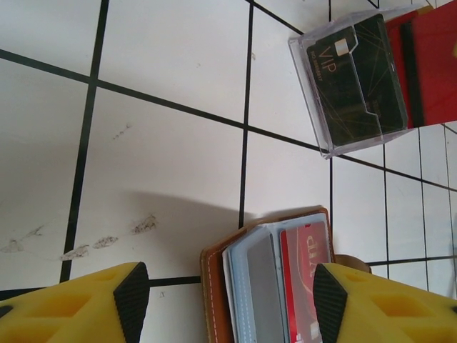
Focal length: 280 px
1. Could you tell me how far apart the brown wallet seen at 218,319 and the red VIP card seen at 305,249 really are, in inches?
~3.4 in
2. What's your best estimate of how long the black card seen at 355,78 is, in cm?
~8.8 cm
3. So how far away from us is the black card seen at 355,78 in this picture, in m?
~0.221 m
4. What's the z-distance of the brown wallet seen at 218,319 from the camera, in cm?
~14.6 cm
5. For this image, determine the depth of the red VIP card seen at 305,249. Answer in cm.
~20.5 cm
